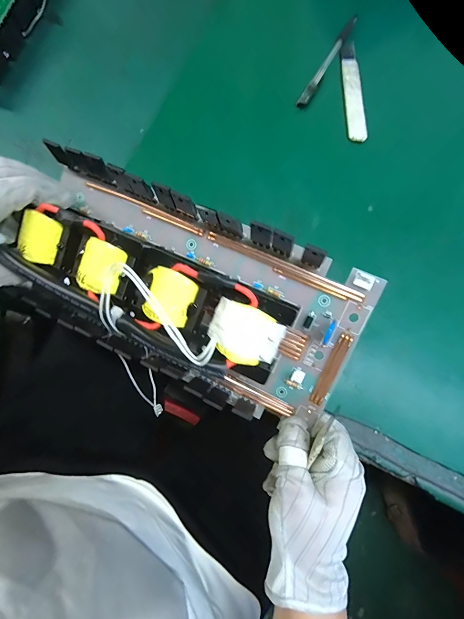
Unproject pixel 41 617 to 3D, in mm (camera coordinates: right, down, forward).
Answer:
(-113, 183, 185)

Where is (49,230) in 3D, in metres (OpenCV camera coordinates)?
(-0.141, -0.061, 0.241)

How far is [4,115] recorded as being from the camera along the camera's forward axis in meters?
0.38

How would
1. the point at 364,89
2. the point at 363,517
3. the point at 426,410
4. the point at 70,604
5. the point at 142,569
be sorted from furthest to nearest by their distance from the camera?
the point at 363,517 → the point at 364,89 → the point at 426,410 → the point at 142,569 → the point at 70,604

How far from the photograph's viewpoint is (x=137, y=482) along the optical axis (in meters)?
0.36

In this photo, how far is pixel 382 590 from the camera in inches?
33.22

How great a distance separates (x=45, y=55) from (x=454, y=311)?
567mm

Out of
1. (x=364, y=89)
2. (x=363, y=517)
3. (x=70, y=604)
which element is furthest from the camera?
(x=363, y=517)

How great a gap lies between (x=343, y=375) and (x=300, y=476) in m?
0.13

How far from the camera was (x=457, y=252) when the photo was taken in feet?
1.08

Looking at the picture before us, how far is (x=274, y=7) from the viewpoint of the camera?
0.42 meters

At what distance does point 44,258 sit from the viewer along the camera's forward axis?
24.6 centimetres

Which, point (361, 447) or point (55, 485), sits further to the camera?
point (55, 485)

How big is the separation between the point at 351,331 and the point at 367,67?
0.36m

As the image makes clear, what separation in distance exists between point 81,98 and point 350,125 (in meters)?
0.32

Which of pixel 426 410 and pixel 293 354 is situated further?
pixel 426 410

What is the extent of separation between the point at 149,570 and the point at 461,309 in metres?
0.39

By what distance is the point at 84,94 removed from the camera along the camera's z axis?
374mm

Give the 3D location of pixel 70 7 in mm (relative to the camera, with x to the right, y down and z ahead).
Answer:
(-214, -400, 413)

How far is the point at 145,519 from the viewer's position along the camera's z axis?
0.33 meters

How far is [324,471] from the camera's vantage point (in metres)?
0.23

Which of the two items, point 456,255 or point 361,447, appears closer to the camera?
point 361,447

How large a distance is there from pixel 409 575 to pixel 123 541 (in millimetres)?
921
